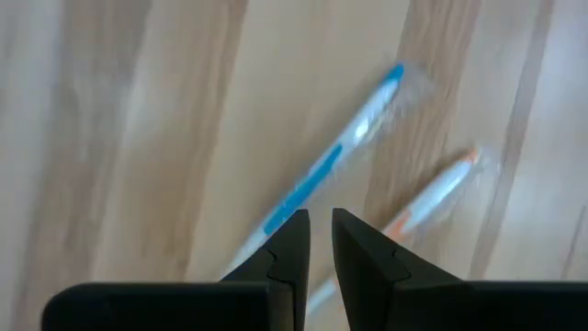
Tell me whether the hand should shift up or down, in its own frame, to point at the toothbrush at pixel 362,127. It's up in the gripper's frame.
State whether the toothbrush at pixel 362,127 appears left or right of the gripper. right
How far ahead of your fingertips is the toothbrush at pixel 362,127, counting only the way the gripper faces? Still 6.4 centimetres.
